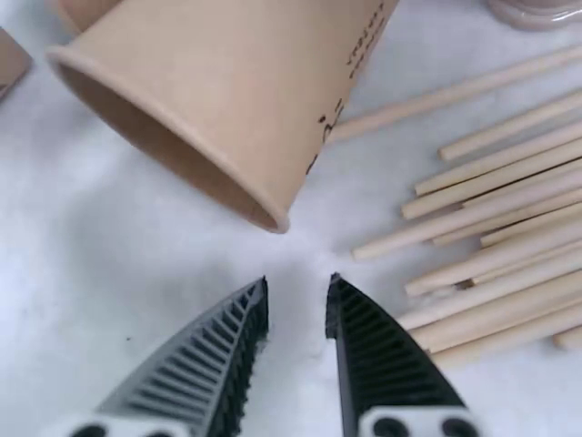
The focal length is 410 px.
distance from camera to the spot at pixel <530, 145>?
Answer:
roughly 0.130 m
Range to the spot at pixel <44, 214>?
Answer:
roughly 0.146 m
Depth to the spot at pixel <353, 279>, please.
Answer:
roughly 0.134 m
Check which of the spot at pixel <162, 397> and the spot at pixel <287, 359> is farther from the camera.
Answer:
the spot at pixel <287, 359>
Estimate the distance between the camera and the spot at pixel <37, 140>.
Answer:
roughly 0.150 m
Has the spot at pixel <276, 399> got more than 0.07 m of space between it and the camera?
Answer:
yep
What's the length of the vector from the spot at pixel <530, 145> to the spot at pixel <44, 214>?
Answer:
roughly 0.164 m
Measure how far the spot at pixel <37, 140> and the spot at pixel <276, 399> are from each other.
Answer:
roughly 0.123 m
